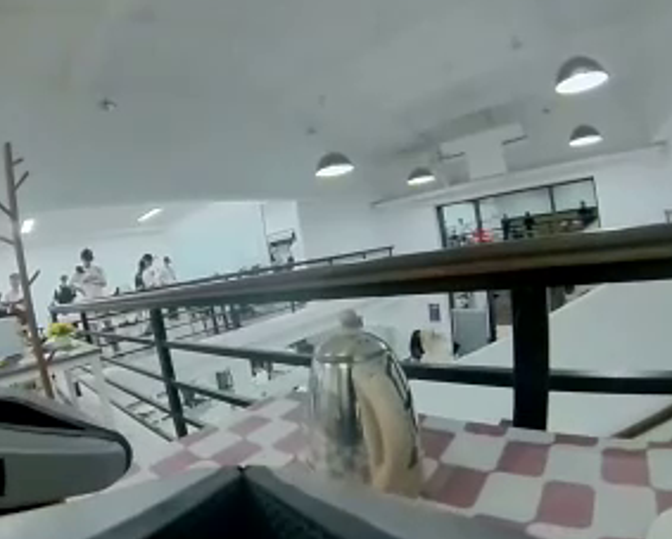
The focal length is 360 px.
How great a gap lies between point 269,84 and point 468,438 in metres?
4.638

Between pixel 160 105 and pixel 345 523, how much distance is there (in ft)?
15.599

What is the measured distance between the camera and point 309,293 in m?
0.865

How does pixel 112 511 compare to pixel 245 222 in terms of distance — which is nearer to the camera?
pixel 112 511

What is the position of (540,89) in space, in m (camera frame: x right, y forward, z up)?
(3.034, 4.844, 2.587)

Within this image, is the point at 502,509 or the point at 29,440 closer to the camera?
the point at 29,440

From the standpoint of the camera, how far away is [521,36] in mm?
3790

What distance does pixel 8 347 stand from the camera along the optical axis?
1606 millimetres

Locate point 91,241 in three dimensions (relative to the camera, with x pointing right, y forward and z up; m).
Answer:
(-3.433, 4.319, 0.463)

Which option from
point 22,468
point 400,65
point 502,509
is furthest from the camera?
point 400,65

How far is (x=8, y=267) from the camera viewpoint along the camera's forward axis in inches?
145.35

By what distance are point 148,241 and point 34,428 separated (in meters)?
5.333

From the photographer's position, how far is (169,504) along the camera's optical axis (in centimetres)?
6.8

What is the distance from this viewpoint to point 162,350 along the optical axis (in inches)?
56.22

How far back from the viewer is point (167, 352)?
1.435 metres

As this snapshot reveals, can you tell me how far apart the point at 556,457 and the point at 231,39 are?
416.9 cm

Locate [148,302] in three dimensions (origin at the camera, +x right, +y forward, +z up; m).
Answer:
(-0.812, 1.410, -0.140)

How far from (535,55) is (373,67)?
6.793 ft

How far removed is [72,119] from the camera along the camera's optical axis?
3.226 meters

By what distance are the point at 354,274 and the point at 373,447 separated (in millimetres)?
439

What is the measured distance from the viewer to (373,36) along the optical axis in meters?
3.831

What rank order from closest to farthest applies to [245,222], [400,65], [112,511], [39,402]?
[112,511], [39,402], [400,65], [245,222]
